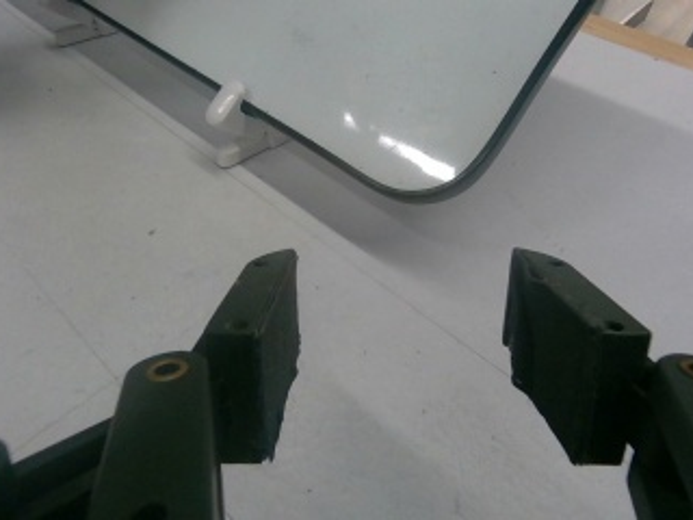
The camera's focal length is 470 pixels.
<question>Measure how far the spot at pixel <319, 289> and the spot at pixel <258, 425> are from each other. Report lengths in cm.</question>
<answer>My estimate is 11.4 cm.</answer>
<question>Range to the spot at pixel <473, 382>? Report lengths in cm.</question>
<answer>Maybe 16.3 cm.</answer>
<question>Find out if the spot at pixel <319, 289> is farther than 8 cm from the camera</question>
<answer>Yes.</answer>
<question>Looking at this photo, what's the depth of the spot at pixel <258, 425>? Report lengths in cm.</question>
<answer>I'd estimate 7.4 cm.</answer>
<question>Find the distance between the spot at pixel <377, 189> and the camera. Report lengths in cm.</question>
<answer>It's 18.2 cm away.</answer>
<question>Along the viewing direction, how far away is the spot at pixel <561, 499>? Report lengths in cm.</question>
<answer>The camera is 13.9 cm from the spot at pixel <561, 499>.</answer>
